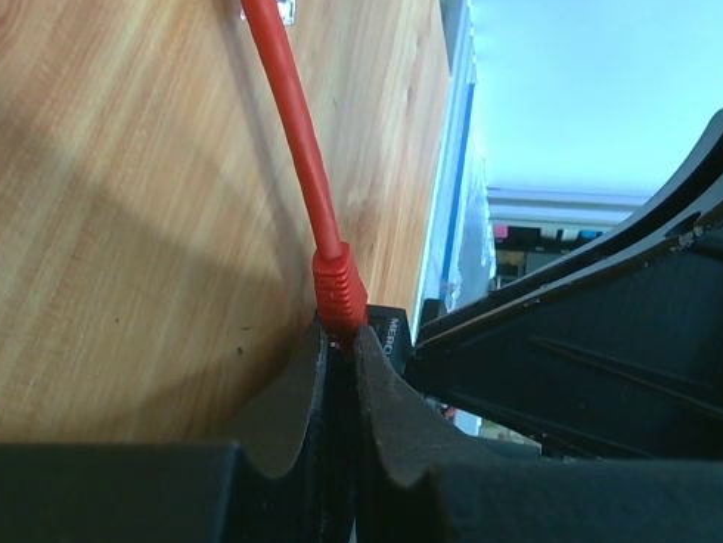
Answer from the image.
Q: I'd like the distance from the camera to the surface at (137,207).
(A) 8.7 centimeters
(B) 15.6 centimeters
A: (A) 8.7 centimeters
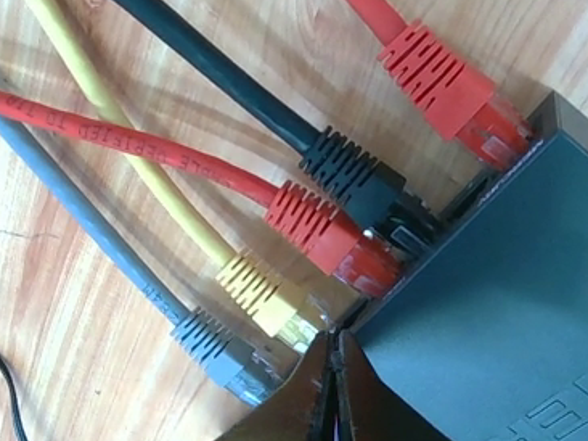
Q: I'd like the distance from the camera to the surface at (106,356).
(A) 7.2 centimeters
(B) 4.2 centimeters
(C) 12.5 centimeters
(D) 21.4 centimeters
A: (D) 21.4 centimeters
